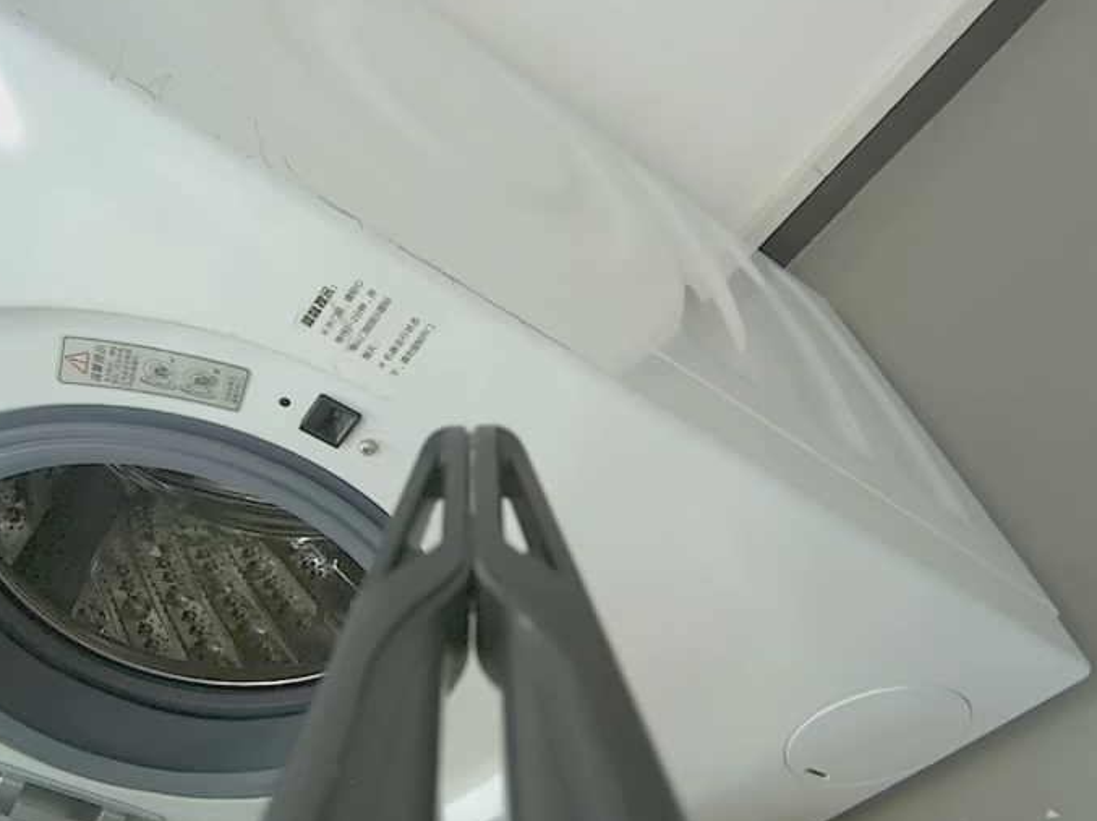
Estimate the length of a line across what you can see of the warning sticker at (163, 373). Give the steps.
Actual size ≈ 8.3 cm
Endpoints: (61, 357), (246, 387)
Apparent size = sqrt((246 - 61)^2 + (387 - 357)^2) = 187 px
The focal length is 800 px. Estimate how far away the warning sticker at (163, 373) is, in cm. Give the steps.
Depth = focal length * actual size / apparent size = 800 * 8.3 / 187 = 35.5 cm
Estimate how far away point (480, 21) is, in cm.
83.4
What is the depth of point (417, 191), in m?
0.358
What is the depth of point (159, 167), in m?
0.286
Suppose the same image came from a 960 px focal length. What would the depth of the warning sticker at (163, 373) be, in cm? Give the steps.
Depth = focal length * actual size / apparent size = 960 * 8.3 / 187 = 42.6 cm
